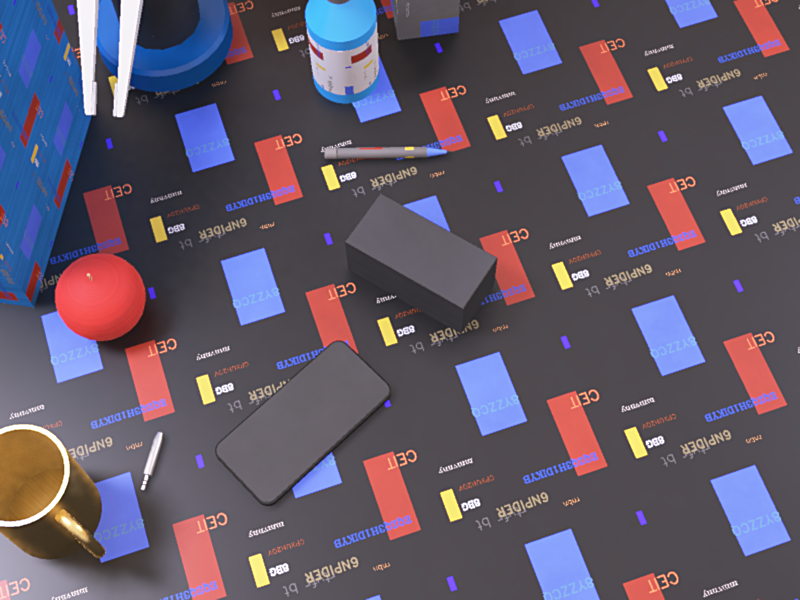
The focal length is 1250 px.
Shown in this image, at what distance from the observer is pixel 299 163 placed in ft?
4.011

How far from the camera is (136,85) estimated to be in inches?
49.28

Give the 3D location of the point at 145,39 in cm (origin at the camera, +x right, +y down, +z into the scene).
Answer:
(-25.0, -25.5, 122.5)

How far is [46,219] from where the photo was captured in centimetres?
116.2

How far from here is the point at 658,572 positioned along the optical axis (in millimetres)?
1051

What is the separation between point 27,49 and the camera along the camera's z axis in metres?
1.066

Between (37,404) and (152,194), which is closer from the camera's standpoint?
(37,404)

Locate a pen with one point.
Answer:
[382,152]

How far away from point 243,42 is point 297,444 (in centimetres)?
44.0

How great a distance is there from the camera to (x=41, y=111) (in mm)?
1115

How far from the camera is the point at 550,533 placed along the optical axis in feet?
3.499

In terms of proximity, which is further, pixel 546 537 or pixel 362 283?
pixel 362 283

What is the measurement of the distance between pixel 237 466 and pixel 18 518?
0.630 ft

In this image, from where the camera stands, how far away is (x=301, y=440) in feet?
3.594

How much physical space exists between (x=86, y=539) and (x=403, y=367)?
31.8cm

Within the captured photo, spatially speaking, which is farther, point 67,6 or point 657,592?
point 67,6

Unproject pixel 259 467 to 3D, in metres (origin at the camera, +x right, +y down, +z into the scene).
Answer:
(-0.122, 0.146, 1.086)

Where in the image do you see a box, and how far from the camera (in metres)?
(421, 263), 1.111 metres

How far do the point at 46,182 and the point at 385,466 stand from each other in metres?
0.407
